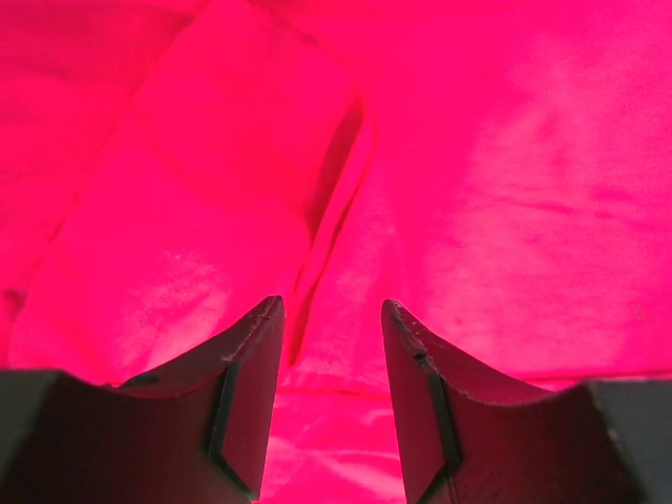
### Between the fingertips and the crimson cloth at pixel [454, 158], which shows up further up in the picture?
the crimson cloth at pixel [454, 158]

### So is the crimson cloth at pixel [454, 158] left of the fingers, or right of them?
right

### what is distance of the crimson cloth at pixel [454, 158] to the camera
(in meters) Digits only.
0.193

